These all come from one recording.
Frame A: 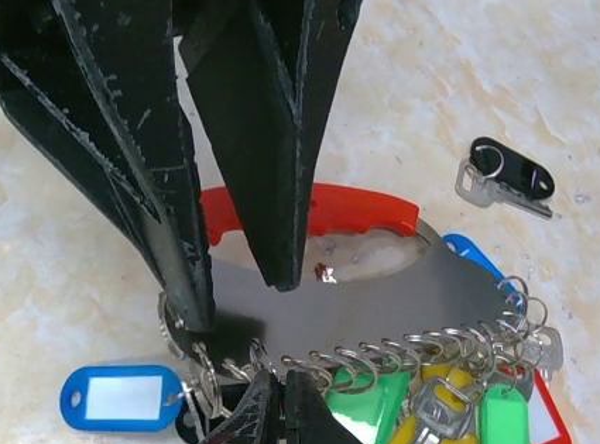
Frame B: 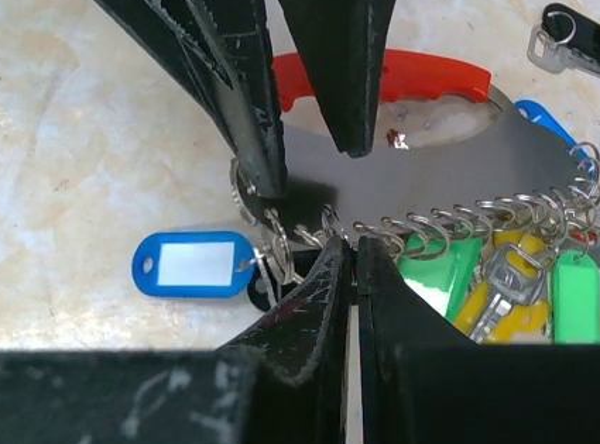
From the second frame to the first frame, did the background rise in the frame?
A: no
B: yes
A

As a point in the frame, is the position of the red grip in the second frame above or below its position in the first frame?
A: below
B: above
B

